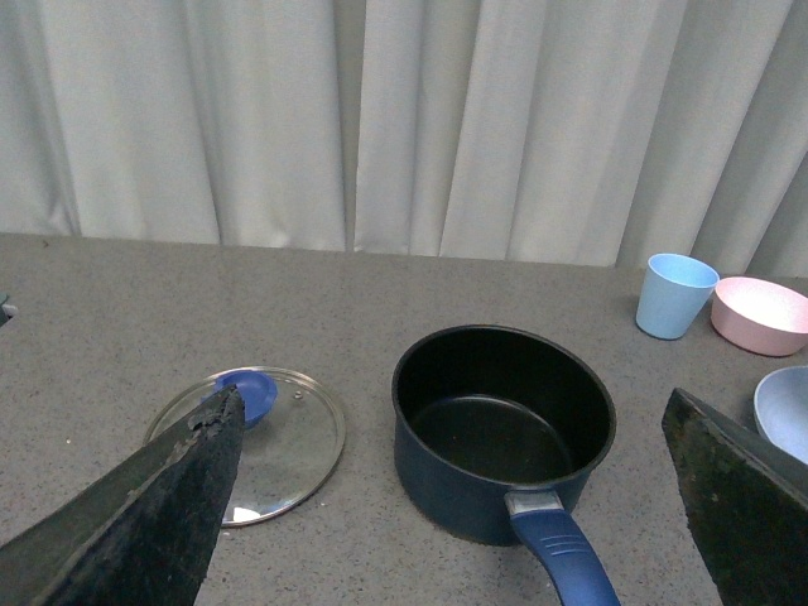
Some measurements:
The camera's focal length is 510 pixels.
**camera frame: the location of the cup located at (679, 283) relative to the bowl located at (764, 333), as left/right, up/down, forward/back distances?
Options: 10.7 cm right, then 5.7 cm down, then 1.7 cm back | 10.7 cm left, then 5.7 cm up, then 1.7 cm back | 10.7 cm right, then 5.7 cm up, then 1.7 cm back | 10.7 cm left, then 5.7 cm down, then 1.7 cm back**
10.7 cm left, then 5.7 cm up, then 1.7 cm back

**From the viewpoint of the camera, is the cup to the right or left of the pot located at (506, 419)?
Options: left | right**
right

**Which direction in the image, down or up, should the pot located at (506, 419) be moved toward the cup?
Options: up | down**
up

